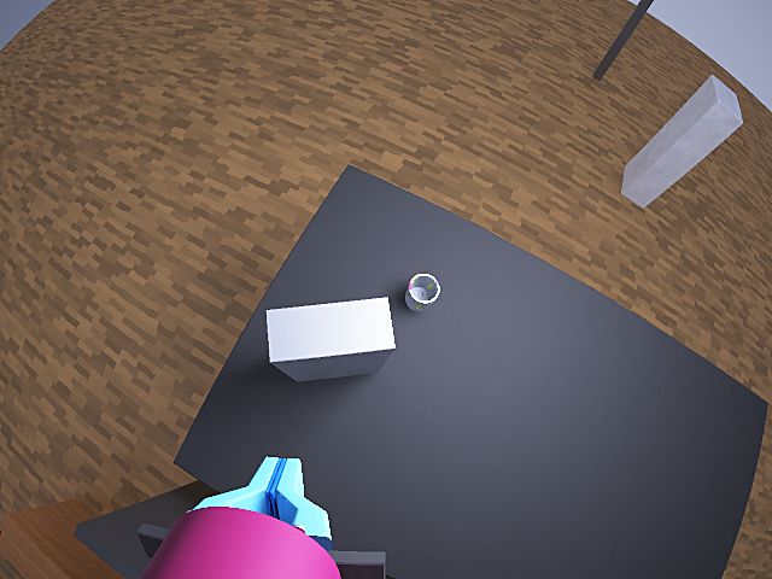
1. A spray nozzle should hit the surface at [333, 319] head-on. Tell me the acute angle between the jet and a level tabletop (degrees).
90
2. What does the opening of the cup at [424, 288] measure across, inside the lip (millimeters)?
41
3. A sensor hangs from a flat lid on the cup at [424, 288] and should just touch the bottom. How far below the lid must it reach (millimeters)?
51
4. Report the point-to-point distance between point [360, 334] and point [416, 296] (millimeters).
267
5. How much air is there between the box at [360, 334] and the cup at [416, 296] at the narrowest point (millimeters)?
76
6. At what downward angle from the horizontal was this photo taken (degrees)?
71
